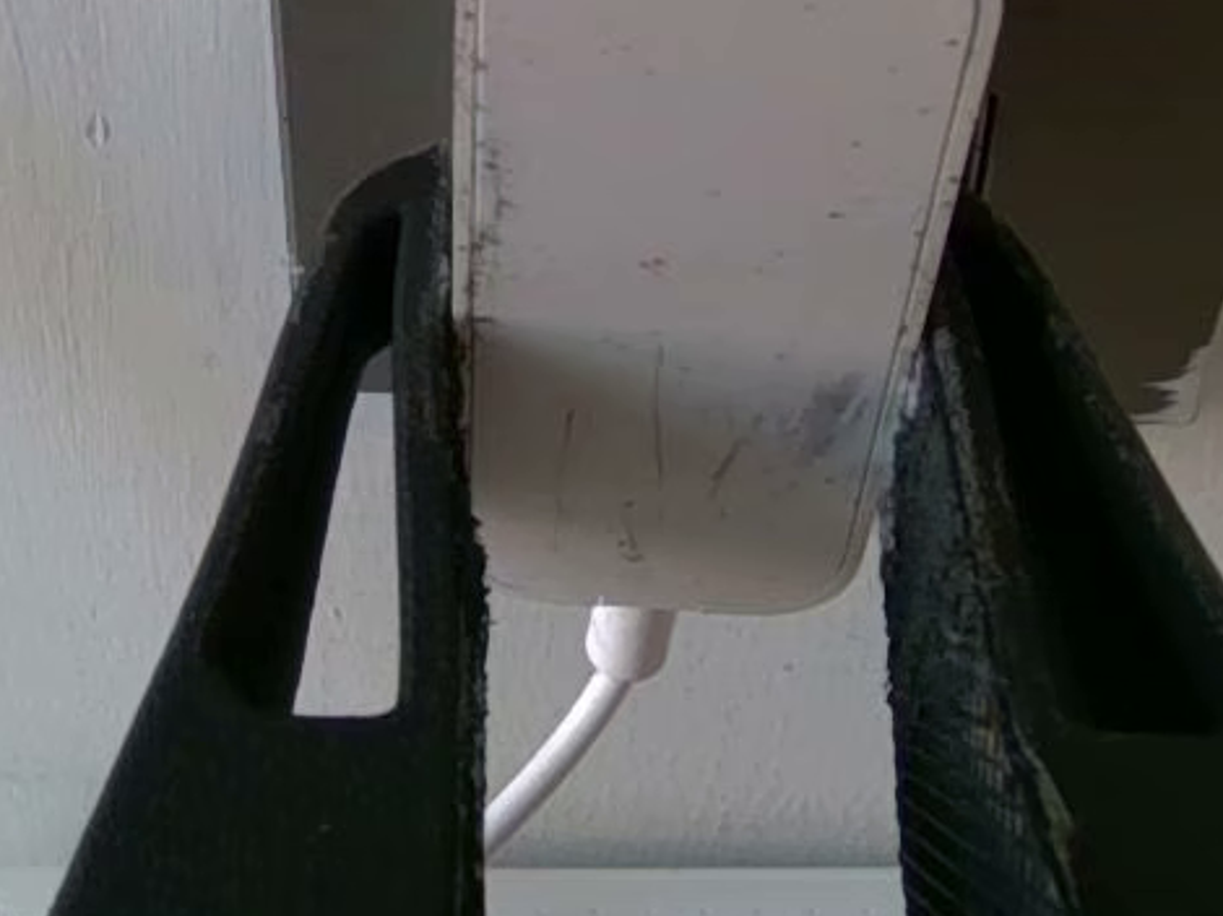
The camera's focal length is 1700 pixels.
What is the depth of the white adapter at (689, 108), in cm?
10.2
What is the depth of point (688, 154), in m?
0.104
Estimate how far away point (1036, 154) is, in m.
0.156
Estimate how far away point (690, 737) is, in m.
0.203
